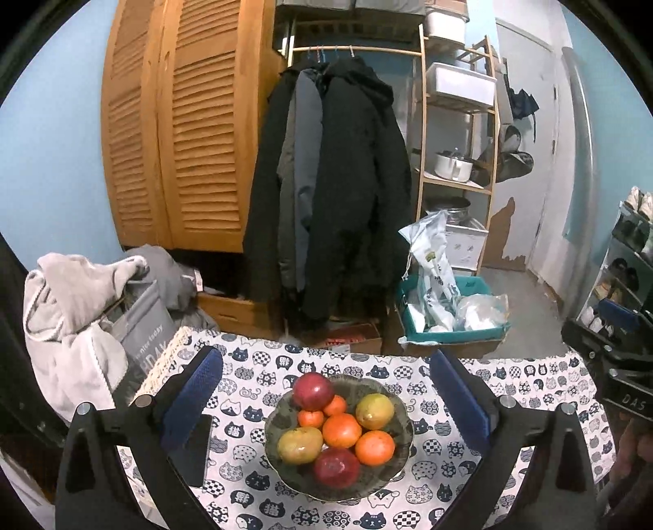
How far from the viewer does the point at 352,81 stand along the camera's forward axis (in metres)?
0.52

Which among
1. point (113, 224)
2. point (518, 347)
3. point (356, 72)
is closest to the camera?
point (356, 72)

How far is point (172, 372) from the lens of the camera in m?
0.45

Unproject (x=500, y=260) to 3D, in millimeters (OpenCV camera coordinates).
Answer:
(1392, -118, 1629)

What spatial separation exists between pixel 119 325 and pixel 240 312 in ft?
1.81

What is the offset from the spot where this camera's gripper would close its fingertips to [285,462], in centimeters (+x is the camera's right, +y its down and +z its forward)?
(-6.1, 25.9, 17.7)

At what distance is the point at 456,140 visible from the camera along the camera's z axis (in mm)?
898

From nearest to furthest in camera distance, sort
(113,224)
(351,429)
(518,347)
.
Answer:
(351,429), (113,224), (518,347)

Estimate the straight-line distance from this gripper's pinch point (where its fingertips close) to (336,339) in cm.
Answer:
80.6

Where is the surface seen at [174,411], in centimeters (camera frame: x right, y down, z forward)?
(-5.3, 4.8, 6.7)

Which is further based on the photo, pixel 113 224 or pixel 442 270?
pixel 113 224

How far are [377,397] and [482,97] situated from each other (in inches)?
35.40

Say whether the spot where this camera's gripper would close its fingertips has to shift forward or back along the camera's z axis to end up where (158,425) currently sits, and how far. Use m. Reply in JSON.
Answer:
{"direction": "back", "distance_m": 0.073}

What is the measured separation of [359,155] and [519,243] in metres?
1.74

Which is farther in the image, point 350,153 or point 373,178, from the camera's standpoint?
point 373,178

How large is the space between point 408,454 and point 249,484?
256 mm

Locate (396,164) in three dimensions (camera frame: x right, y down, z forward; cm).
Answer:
(20.2, -31.0, 63.3)

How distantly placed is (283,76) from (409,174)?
0.56 m

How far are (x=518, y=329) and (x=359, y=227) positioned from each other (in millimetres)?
1198

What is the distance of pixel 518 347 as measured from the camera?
0.98 metres

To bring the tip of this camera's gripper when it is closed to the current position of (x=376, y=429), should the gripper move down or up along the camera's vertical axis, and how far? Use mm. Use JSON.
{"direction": "down", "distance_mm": 215}

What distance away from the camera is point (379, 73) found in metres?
0.81

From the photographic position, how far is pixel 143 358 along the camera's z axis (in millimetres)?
460

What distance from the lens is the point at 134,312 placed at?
1.477 ft

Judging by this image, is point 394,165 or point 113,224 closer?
point 394,165

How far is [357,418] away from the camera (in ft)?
1.15

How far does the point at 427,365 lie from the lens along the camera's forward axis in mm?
483
